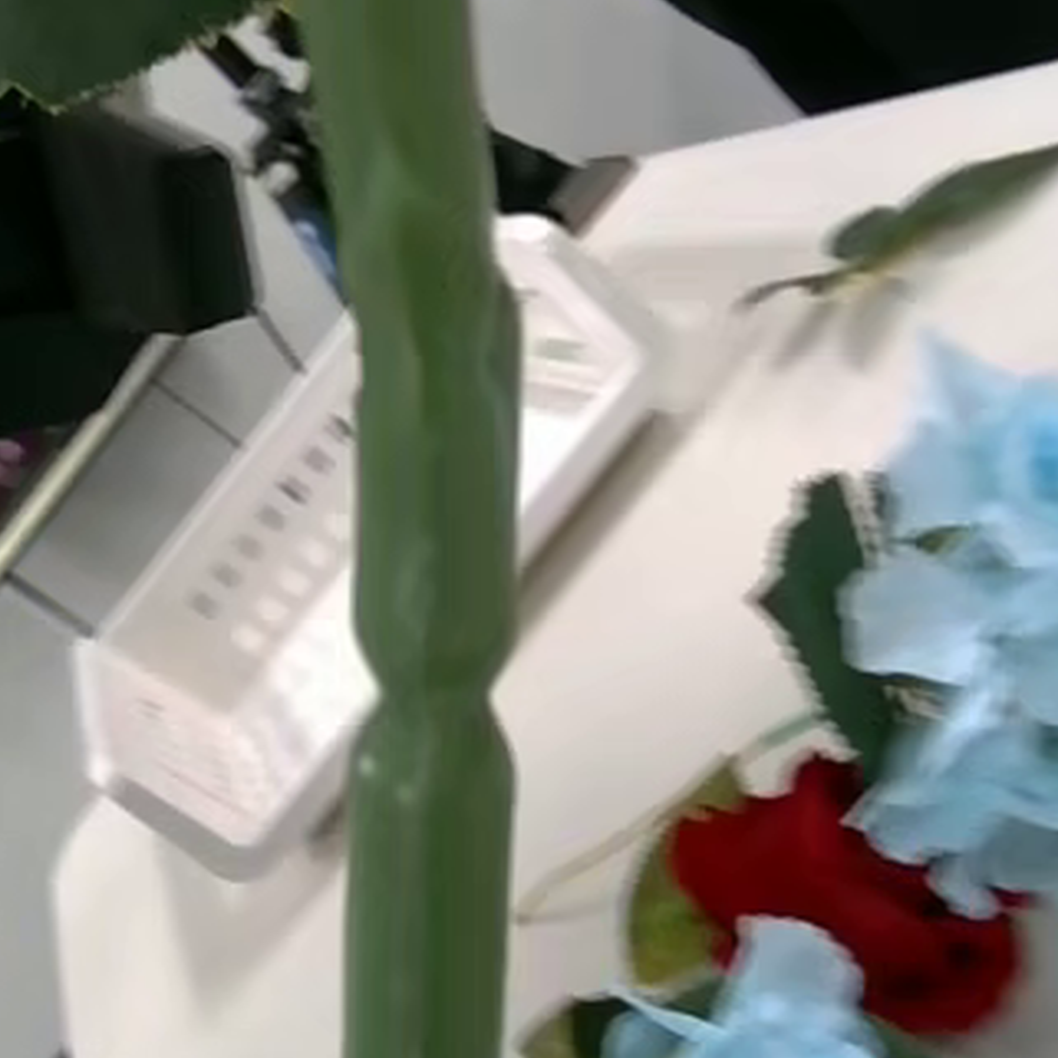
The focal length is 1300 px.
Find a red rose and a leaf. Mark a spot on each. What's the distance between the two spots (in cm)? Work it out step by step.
Red rose: pixel (917, 960), depth ≈ 30.8 cm
Leaf: pixel (819, 548), depth ≈ 30.6 cm
Offset in the image plane ≈ 10.1 cm
Depth offset = 30.8 - 30.6 = 0.2 cm
Straight-line distance = sqrt(offset in the image plane^2 + depth offset^2) = sqrt(10.1^2 + 0.2^2) = 10.1 cm
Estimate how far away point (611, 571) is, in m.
0.621
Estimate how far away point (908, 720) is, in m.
0.308
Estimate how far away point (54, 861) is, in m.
2.624
